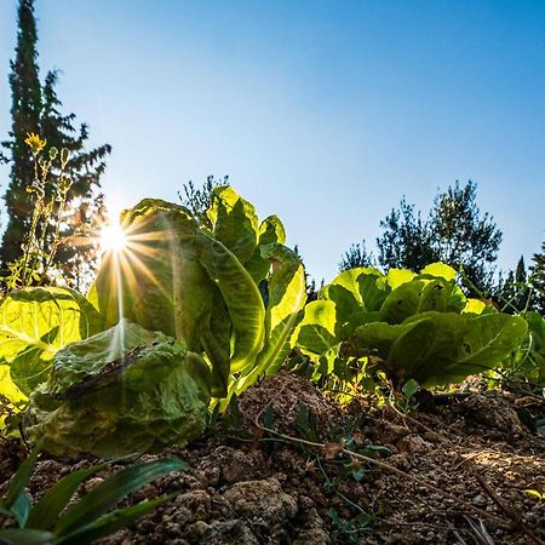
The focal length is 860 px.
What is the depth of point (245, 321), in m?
0.809
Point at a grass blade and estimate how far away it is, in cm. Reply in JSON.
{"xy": [114, 492], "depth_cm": 52.1}
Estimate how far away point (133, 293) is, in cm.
78.7
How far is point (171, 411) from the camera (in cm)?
70.3
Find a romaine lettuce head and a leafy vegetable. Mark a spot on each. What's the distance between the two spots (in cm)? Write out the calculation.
Romaine lettuce head: at (121, 395), depth ≈ 68.0 cm
Leafy vegetable: at (407, 326), depth ≈ 101.3 cm
Gap in the image plane ≈ 28.1 cm
Depth gap = 101.3 − 68.0 = 33.3 cm
Straight-line distance = √(gap in the image plane² + depth gap²) = √(28.1² + 33.3²) = 43.6 cm
